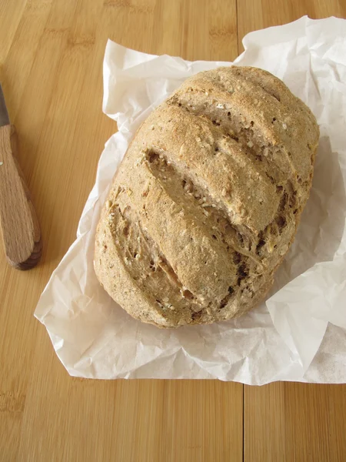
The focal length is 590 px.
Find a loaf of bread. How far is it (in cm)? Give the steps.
Pixel: (207, 200)
Edge pixels: (143, 320), (272, 75)
Size in the image = sqrt((272 - 143)**2 + (320 - 75)**2) = 277 px
Actual size ~ 22.0 cm
Depth = focal length * actual size / size in the image = 590 * 22.0 / 277 = 46.9 cm
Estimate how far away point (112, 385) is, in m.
0.505
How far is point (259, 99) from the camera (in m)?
0.478
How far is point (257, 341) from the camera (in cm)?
50.4
